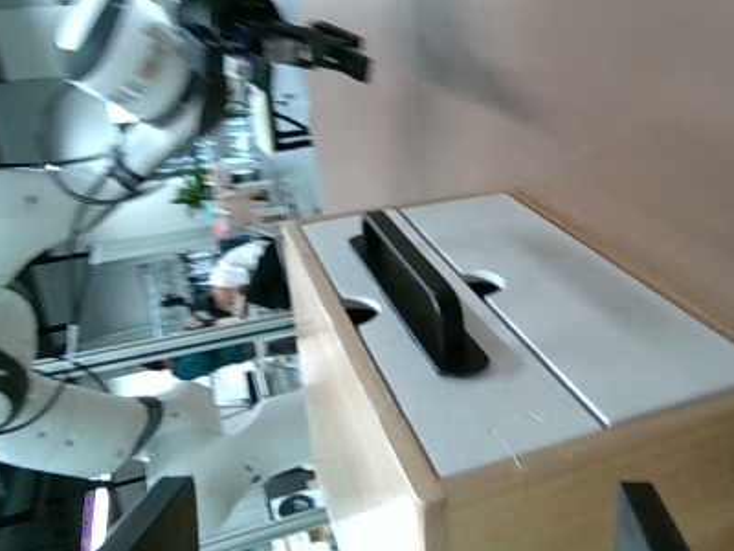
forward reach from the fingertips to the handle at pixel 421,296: 9 in
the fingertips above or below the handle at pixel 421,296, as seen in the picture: below
